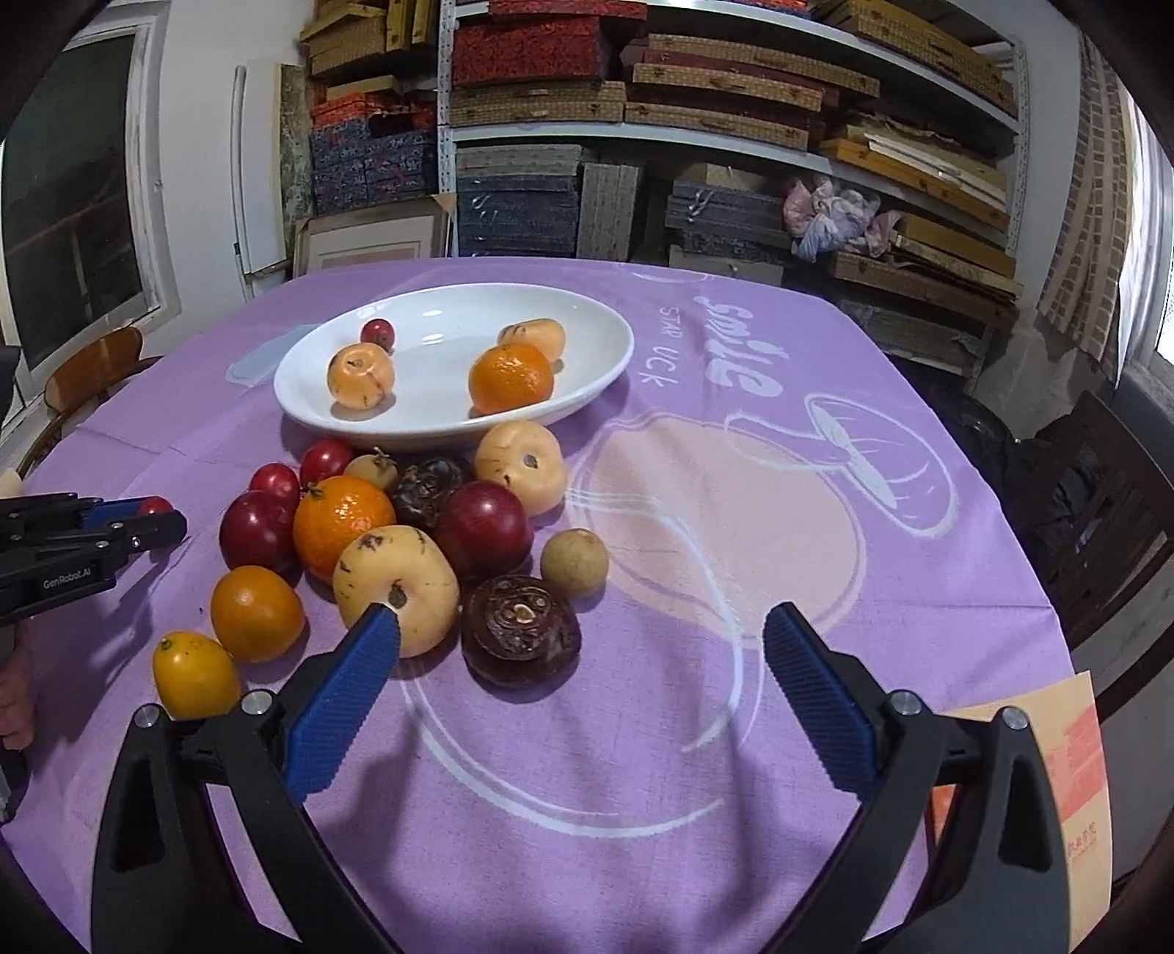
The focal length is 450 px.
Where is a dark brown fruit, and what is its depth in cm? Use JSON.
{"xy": [519, 630], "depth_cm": 14.2}
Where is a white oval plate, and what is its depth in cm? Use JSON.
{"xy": [446, 326], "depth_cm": 37.7}
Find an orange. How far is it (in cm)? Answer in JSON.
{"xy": [258, 617], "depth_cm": 12.6}
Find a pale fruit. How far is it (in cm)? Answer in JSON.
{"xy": [397, 568], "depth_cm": 13.7}
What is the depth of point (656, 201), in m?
1.209
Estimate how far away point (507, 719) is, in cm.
13.7
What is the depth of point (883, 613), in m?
0.170
